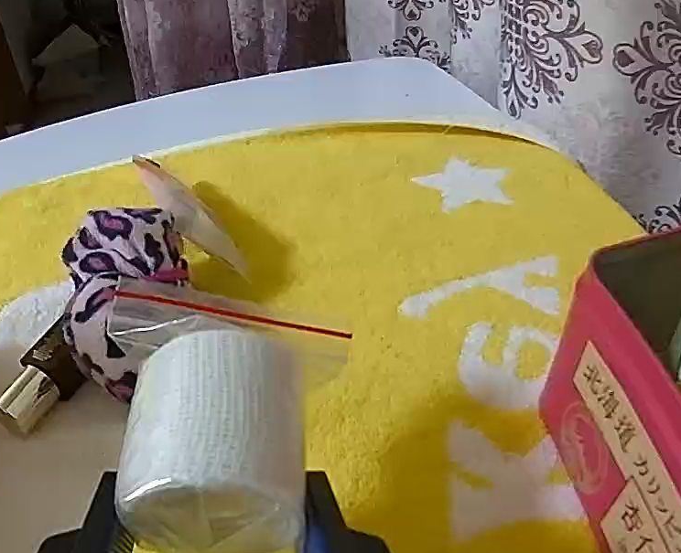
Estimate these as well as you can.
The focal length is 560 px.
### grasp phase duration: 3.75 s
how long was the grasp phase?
3.75 s

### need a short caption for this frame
Gripper with white roll over yellow towel

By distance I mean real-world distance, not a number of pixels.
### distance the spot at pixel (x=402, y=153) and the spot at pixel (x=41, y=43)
318.6 cm

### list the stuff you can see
bandage-like roll, zip bag, leopard-print cloth, gold-capped item, pinkish-red tin, yellow towel, curtains

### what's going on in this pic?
A white ribbed roll and a zip bag are at the gripper above a yellow cloth on a white table, with a leopard-print fabric item and a pinkish-red tin nearby.

